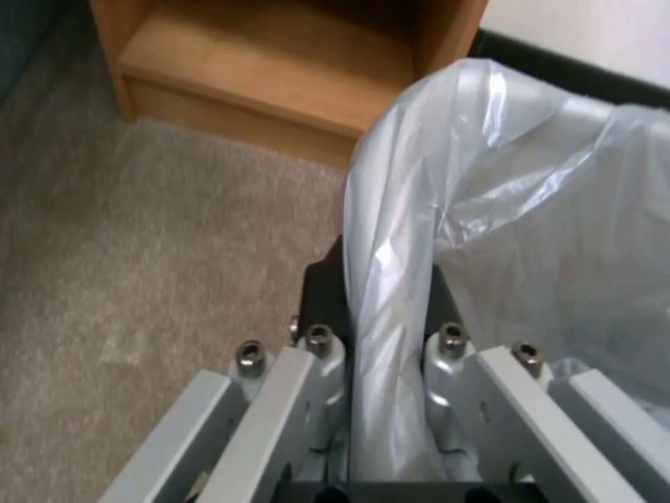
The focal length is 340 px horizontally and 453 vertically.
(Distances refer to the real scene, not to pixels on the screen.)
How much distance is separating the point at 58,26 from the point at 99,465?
0.458 meters

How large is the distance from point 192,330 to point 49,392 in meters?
0.123

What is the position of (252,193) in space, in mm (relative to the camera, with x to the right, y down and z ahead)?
(-103, -55, 422)

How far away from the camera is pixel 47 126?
0.405 metres

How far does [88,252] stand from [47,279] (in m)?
0.039

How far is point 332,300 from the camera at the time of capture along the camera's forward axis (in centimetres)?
10.9

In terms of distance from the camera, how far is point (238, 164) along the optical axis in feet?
1.425

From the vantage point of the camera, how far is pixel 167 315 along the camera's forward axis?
346 mm

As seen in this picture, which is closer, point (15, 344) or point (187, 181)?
point (15, 344)

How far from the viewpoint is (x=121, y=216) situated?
1.238 ft

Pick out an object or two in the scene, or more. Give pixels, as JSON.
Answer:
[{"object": "garbage bag", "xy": [516, 209]}]

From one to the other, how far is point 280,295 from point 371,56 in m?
0.290

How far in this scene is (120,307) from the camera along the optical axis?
340 millimetres

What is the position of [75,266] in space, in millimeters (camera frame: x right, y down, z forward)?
(-268, 10, 346)

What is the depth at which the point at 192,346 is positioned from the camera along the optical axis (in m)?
0.338

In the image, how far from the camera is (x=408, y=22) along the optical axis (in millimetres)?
539
